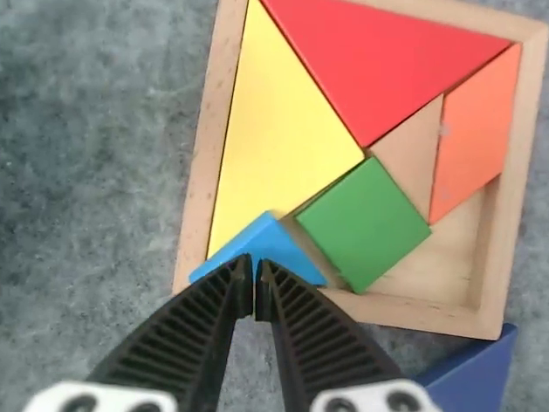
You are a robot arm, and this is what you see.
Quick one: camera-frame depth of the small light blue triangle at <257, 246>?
That's 13.5 centimeters.
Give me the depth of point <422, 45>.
Looks like 14.5 centimeters.
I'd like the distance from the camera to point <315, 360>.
Around 8.8 centimeters.
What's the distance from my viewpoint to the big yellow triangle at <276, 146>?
Looks like 14.2 centimeters.
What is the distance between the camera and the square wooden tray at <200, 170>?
The camera is 13.9 centimeters from the square wooden tray at <200, 170>.
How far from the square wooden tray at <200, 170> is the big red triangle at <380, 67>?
Around 7.5 centimeters, point to point.
